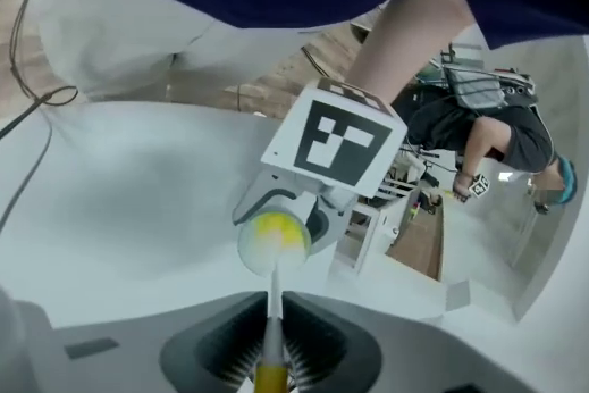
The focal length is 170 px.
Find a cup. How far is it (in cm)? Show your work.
Pixel: (274, 241)
Opposite edges: (264, 210), (279, 261)
Apparent size = sqrt((279 - 264)**2 + (261 - 210)**2) = 53 px
Real size ~ 5.8 cm
Distance = focal length * real size / apparent size = 170 * 5.8 / 53 = 18.6 cm
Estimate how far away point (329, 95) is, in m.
0.08
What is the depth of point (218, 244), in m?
0.31
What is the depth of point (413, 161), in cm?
232.3
